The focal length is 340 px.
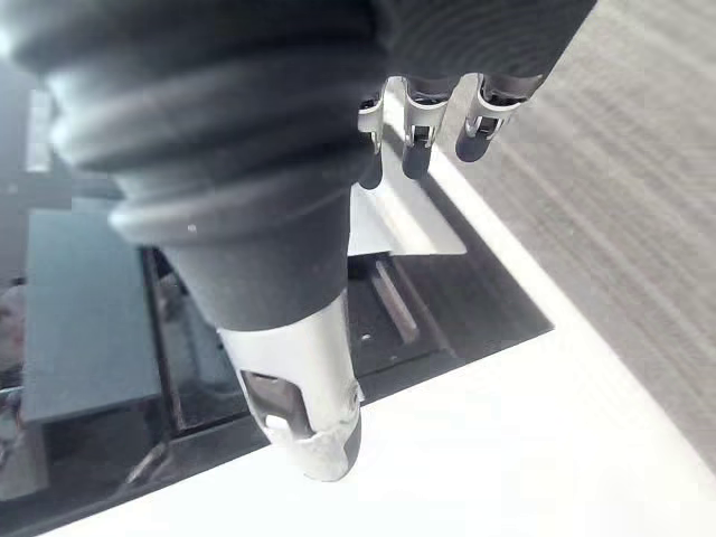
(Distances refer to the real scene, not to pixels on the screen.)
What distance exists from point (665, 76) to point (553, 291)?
0.359 metres

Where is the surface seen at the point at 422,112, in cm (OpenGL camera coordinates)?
(3.1, 7.3, -14.6)

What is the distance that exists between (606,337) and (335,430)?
0.659 meters

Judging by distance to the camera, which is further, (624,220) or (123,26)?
(624,220)

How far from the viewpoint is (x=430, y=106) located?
142mm

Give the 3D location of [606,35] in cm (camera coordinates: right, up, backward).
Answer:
(41.5, 39.8, -53.3)

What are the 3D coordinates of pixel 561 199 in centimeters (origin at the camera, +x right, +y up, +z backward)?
(38.2, 14.8, -60.8)

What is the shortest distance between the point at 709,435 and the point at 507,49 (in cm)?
68.2

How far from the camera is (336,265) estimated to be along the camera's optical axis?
0.214ft

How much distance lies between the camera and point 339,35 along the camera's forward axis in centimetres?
4.7

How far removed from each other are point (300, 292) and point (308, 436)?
37 mm

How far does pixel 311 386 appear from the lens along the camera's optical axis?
0.070 m

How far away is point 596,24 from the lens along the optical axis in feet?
1.774

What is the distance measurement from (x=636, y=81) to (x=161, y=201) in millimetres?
722

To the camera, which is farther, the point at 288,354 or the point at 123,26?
the point at 288,354

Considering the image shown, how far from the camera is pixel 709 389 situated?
18.50 inches

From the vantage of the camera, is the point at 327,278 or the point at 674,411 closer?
the point at 327,278

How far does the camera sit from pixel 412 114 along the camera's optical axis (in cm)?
15.0

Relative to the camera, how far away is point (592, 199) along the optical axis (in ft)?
1.871

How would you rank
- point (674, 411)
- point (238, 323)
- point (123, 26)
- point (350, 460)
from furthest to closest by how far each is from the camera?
point (674, 411) > point (350, 460) > point (238, 323) > point (123, 26)

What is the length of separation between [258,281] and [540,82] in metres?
0.112

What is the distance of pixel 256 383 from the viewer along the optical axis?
2.71 inches

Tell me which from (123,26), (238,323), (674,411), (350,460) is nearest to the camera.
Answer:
(123,26)
